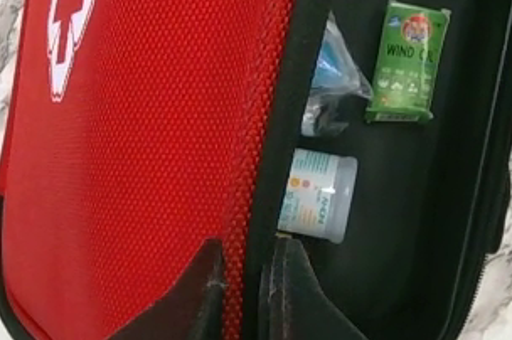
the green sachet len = 6.1 cm.
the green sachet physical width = 3.1 cm.
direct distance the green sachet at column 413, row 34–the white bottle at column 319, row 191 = 9.9 cm.
